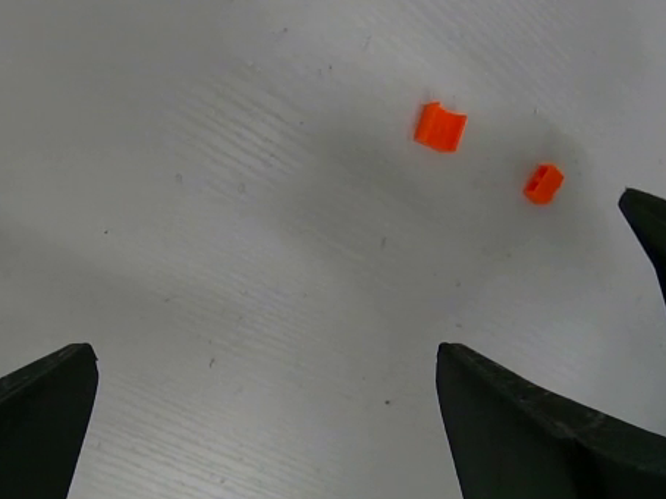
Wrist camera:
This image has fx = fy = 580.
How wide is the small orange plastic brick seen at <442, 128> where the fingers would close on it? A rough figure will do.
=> 2 centimetres
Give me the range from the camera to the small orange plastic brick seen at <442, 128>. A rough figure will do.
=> 24 centimetres
